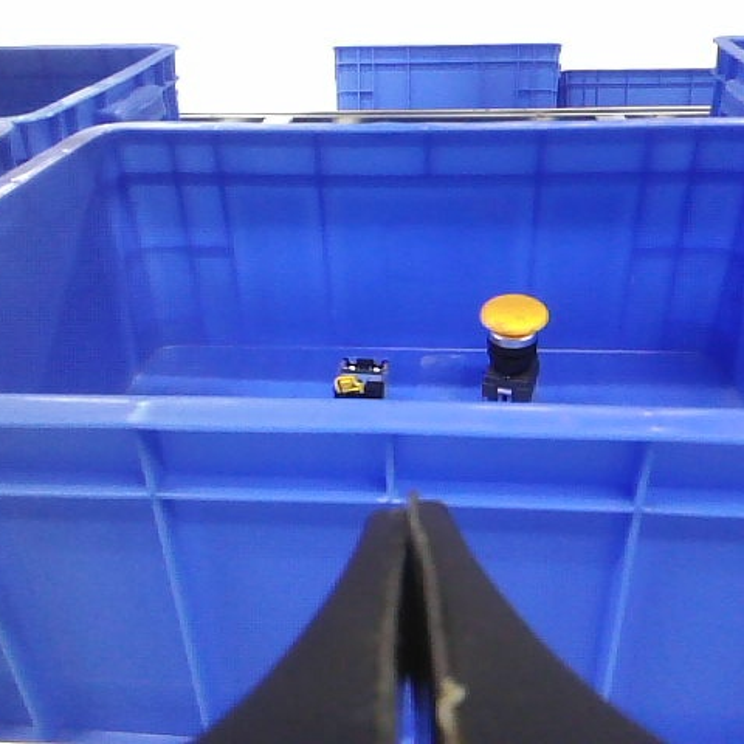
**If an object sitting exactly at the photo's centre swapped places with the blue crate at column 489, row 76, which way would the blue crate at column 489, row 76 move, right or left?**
Left.

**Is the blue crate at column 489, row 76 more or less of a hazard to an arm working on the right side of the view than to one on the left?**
More.

